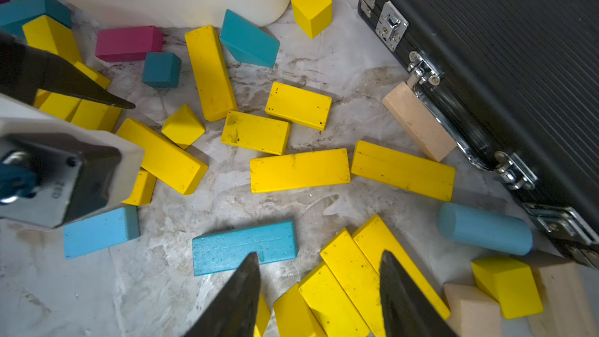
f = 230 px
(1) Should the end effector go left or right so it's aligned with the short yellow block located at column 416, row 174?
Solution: Right.
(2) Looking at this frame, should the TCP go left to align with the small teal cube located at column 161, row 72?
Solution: Yes.
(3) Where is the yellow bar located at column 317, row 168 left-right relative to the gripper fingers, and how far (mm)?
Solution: 4 millimeters to the left.
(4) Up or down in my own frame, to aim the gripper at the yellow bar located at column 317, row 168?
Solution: Down.
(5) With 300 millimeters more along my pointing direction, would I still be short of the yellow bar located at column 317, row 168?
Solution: No.
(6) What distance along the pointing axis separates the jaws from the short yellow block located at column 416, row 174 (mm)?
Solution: Roughly 107 millimeters.
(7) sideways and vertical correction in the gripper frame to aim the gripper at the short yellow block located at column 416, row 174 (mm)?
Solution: 85 millimeters to the right; 34 millimeters down.
